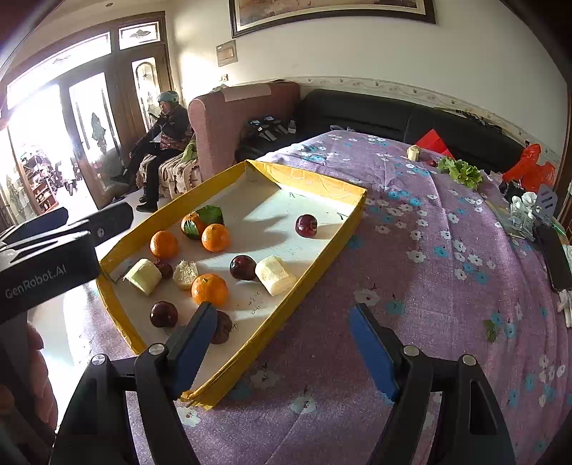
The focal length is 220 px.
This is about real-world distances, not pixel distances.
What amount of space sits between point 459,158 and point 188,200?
1.48m

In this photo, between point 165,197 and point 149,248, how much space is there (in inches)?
78.30

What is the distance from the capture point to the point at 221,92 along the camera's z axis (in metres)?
1.06

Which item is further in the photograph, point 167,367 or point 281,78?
point 281,78

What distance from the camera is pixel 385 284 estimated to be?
0.22m

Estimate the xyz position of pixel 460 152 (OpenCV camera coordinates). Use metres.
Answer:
(1.103, -0.589, 0.935)

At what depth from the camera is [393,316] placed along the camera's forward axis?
0.19m

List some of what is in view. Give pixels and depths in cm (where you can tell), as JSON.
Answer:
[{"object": "small red fruit", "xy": [431, 162], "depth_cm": 44.7}, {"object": "shallow yellow-rimmed tray", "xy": [321, 250]}]

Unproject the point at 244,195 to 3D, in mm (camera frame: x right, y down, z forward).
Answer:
(-65, -88, 361)

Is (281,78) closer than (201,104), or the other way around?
(201,104)

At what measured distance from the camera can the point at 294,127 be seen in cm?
147.4

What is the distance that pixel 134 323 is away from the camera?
0.19 metres

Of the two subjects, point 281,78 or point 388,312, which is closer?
point 388,312

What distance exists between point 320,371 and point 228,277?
0.14 metres

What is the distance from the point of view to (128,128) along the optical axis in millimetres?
2038

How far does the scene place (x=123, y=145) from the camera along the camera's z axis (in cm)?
210.0

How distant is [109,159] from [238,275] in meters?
3.10

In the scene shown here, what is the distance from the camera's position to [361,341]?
9.1 centimetres
